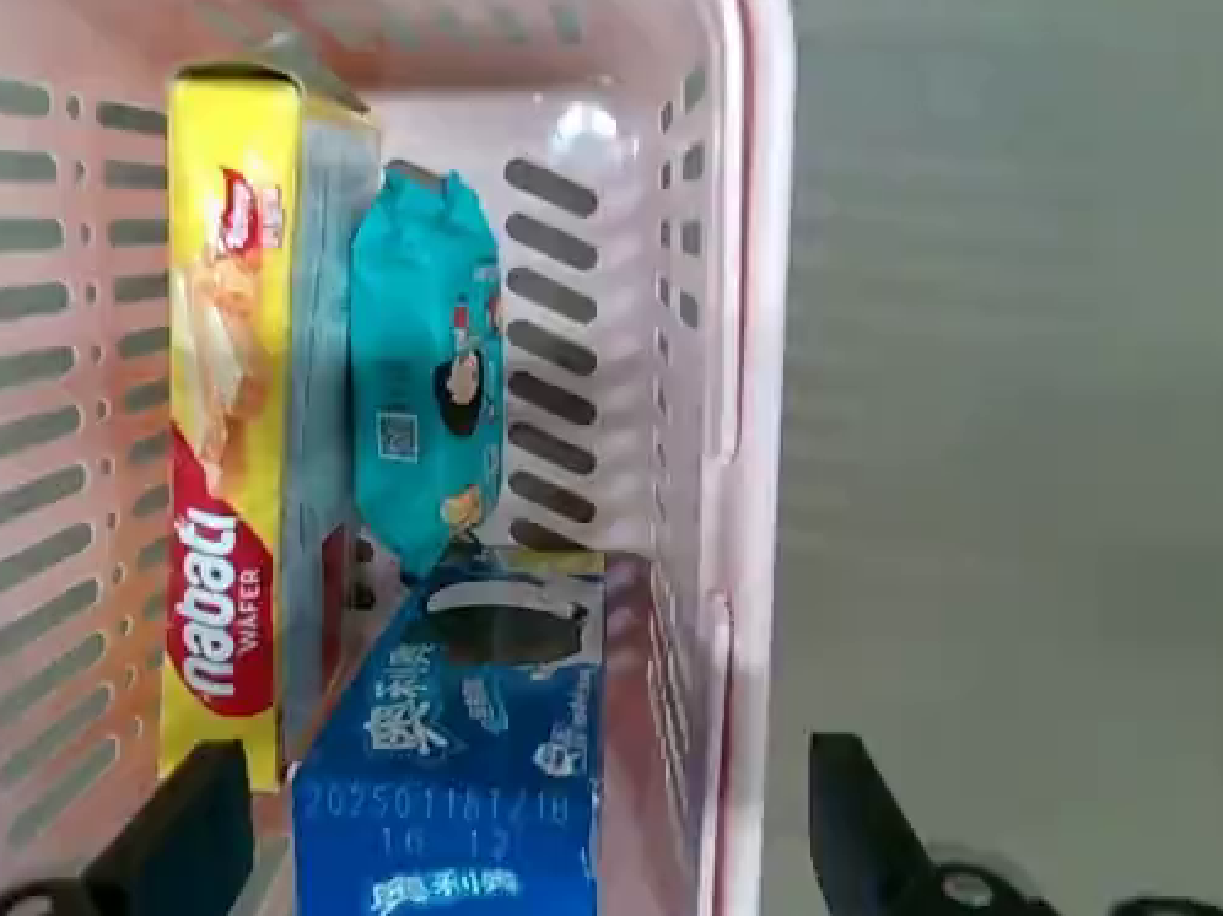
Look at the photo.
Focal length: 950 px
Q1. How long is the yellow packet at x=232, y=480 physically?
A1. 0.200 m.

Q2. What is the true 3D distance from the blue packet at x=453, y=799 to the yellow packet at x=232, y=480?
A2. 0.113 m.

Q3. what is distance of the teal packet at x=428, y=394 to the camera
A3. 0.288 m.

